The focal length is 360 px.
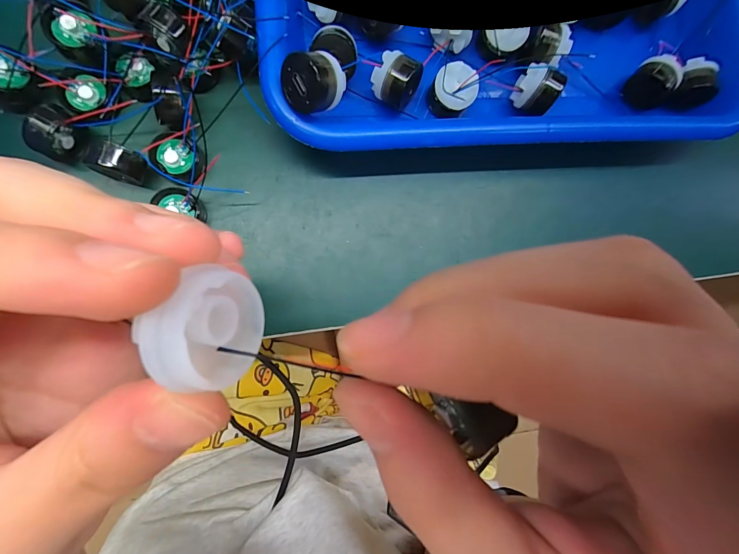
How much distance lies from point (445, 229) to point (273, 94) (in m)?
0.101

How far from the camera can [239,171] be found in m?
0.171

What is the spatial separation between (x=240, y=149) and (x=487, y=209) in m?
0.128

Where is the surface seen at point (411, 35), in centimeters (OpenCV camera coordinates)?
(2.1, -12.0, 17.6)

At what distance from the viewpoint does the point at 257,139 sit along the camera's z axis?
17.3 cm

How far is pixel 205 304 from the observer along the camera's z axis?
54 mm

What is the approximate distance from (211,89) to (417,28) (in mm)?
104

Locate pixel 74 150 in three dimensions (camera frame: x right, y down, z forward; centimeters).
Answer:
(-12.9, -5.5, 15.6)

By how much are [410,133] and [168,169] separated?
0.109 meters

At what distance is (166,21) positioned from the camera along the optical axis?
0.142 meters

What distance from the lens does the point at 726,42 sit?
0.184 meters

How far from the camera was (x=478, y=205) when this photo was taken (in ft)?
0.616

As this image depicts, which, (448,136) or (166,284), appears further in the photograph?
(448,136)

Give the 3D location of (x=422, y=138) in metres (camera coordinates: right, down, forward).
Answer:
(0.023, -0.061, 0.158)

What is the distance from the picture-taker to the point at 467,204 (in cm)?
18.6

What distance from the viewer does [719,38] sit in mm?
186

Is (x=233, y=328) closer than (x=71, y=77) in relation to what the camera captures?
Yes

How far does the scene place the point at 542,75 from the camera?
16.9cm

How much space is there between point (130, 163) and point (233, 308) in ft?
0.441

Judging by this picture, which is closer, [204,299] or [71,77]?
[204,299]

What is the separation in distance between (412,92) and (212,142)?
99 millimetres
